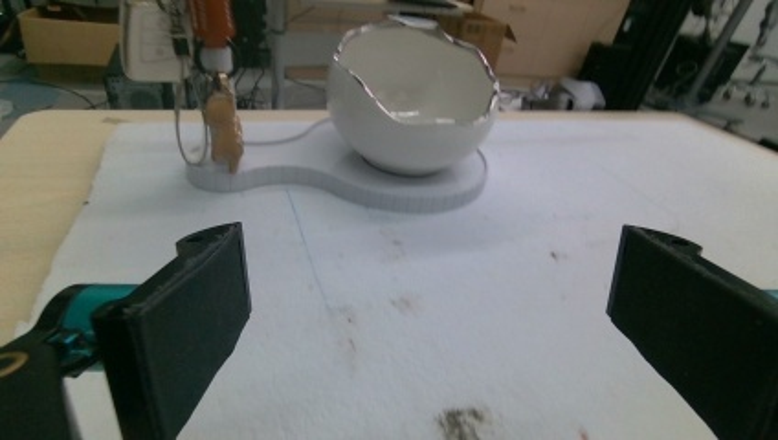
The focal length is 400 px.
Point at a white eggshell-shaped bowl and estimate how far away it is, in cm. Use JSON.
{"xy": [411, 81], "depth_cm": 35.8}
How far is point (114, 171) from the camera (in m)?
0.291
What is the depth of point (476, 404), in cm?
18.0
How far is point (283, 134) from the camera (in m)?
0.359
